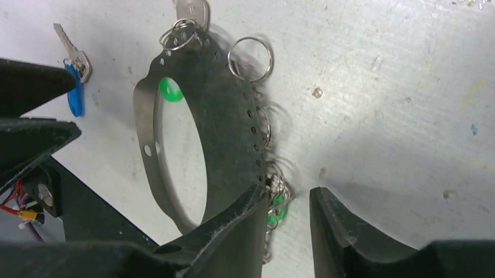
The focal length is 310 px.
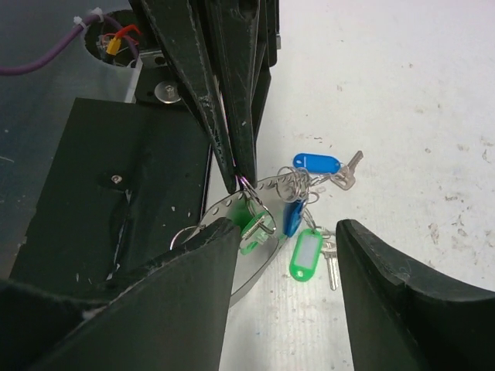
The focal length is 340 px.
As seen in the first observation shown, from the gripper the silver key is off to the left.
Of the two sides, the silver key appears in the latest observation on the right.
